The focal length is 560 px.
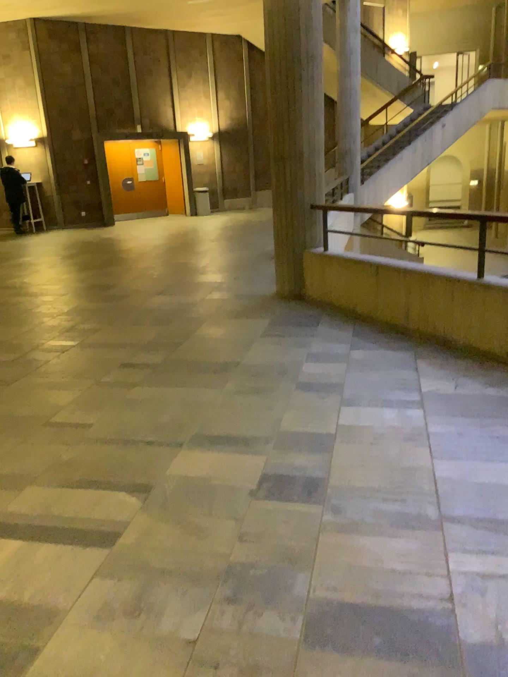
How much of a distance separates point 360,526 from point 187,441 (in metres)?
1.09

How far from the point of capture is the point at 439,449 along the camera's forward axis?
2.67 meters

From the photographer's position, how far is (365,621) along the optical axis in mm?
1704

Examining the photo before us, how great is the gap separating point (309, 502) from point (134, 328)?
2.95m

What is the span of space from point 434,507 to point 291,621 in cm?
81

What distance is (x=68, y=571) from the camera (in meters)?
2.01

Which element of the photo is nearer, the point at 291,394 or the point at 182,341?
the point at 291,394

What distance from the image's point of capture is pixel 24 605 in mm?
1860

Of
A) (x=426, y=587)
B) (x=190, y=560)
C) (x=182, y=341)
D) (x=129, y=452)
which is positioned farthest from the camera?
(x=182, y=341)

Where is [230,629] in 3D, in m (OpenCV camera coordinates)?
(-0.07, 0.91, 1.71)

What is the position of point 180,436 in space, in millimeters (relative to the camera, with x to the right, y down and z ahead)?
(-387, 559, 2986)

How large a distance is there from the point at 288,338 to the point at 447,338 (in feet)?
3.93

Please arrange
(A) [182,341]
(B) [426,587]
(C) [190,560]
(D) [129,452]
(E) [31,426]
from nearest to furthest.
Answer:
(B) [426,587] → (C) [190,560] → (D) [129,452] → (E) [31,426] → (A) [182,341]

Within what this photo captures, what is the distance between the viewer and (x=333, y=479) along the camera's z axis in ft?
8.18

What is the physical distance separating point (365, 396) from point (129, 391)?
148 cm

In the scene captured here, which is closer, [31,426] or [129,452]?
[129,452]

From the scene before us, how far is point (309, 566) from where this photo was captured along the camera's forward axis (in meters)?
1.97

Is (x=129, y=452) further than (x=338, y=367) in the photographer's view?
No

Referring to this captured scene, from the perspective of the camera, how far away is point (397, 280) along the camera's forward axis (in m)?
4.50

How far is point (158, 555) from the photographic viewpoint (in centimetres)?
207

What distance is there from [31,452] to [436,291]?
2916mm

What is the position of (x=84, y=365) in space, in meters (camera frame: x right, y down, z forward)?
(-1.23, 0.25, 4.11)

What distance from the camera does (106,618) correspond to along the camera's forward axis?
178 cm
